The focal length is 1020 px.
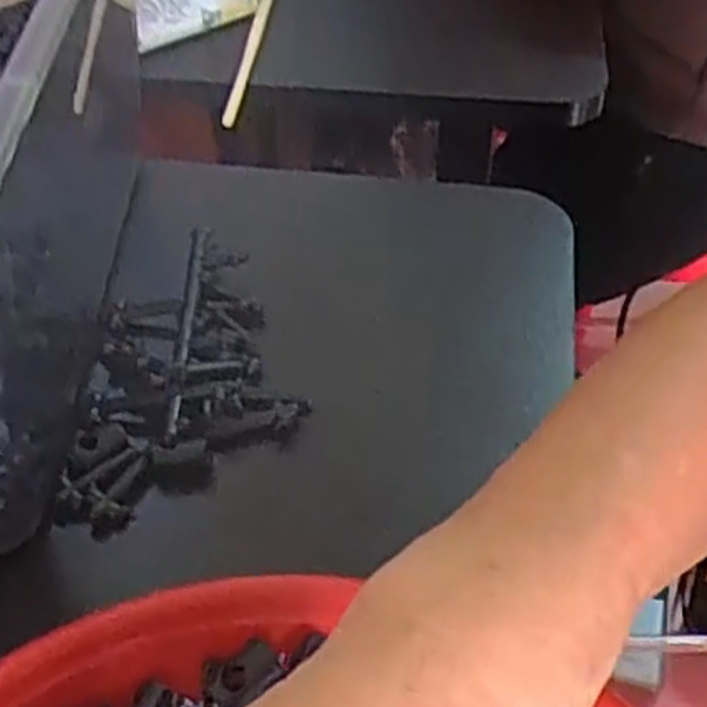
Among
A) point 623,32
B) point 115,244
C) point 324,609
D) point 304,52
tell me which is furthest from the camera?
point 304,52

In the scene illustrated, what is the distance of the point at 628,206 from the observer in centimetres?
94.7

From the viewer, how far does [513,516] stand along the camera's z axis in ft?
0.720

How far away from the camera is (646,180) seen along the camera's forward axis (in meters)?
0.915

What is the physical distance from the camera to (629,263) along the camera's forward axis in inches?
39.75

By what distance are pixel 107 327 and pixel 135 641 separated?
166 millimetres

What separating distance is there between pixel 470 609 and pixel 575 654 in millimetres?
22

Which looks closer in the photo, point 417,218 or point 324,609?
point 324,609

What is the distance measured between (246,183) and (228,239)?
0.125 ft

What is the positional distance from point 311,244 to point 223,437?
12.2 centimetres

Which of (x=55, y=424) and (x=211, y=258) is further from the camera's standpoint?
(x=211, y=258)

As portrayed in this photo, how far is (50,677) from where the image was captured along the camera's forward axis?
279 millimetres

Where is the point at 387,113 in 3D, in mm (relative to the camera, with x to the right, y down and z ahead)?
(19, -135, 578)

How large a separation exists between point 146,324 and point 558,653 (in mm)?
265

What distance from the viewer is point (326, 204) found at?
46.6 centimetres

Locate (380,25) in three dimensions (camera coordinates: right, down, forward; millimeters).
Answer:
(22, -256, 808)

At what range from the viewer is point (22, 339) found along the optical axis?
37.9cm

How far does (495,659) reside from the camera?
7.46 inches

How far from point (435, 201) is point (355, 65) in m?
0.414

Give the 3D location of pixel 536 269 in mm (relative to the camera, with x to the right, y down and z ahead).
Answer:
(80, -37, 447)

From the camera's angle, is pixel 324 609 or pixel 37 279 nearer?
pixel 324 609

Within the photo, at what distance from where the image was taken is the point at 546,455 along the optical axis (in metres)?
0.240

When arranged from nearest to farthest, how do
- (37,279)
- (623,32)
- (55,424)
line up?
1. (55,424)
2. (37,279)
3. (623,32)
